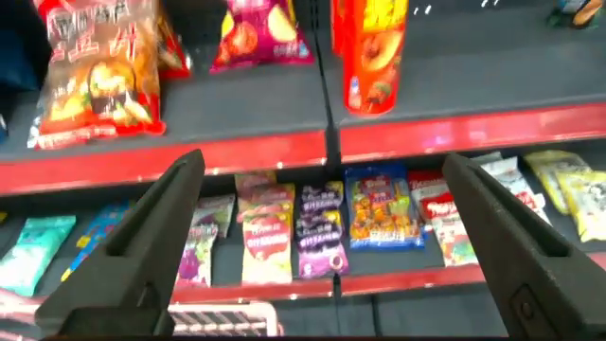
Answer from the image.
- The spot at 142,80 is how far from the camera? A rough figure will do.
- Depth: 41 cm.
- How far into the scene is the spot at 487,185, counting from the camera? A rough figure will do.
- The spot at 487,185 sits about 11 cm away.
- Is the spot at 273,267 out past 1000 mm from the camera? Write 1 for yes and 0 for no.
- 0
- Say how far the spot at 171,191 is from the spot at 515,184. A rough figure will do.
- ~85 cm
